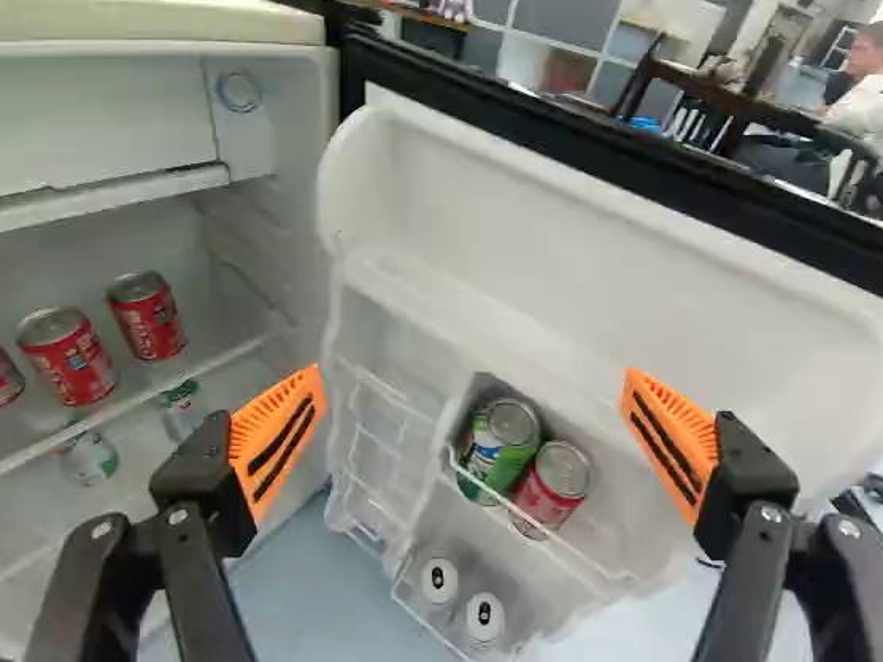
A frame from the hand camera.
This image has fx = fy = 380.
Longest visible extent of the red can at column 142, row 300 in millimeters?
110 millimetres, roughly.
dist the fridge at column 350, row 202 to the green can at column 505, row 435 in millimeters?
Just about 249 millimetres.
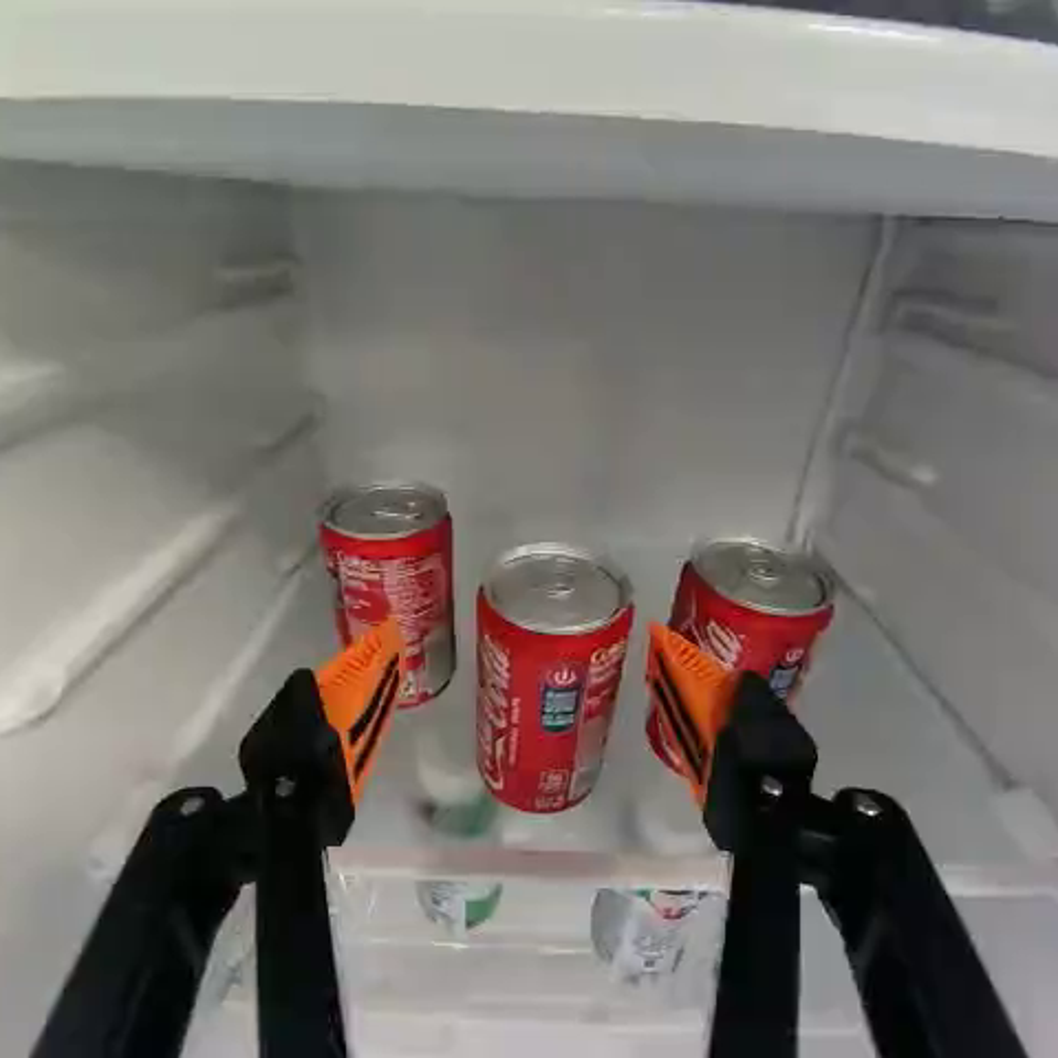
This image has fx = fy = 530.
dist the red can at column 552, row 605 to the fridge at column 644, row 276 in millimeters?
Just about 259 millimetres.
